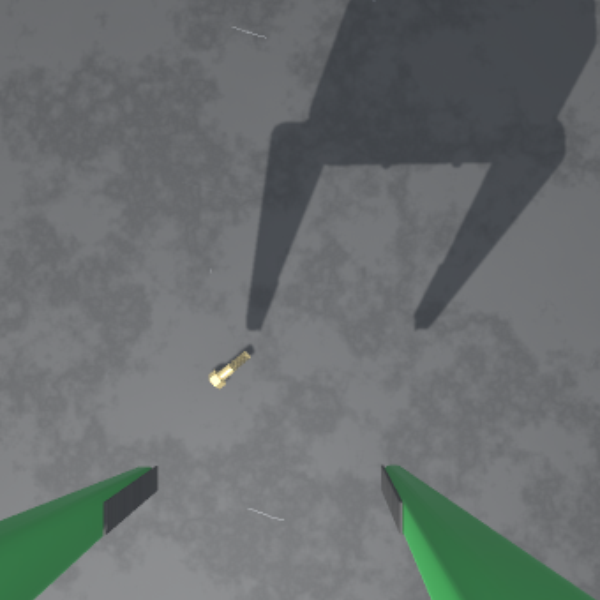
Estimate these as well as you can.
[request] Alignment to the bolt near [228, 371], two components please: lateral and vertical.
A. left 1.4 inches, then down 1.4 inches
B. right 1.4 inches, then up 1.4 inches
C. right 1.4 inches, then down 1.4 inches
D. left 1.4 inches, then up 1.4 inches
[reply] D
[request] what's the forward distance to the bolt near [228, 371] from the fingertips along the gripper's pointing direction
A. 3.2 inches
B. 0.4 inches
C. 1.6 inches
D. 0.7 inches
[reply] A
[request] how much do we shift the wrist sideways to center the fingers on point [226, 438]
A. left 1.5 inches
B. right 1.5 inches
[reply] A
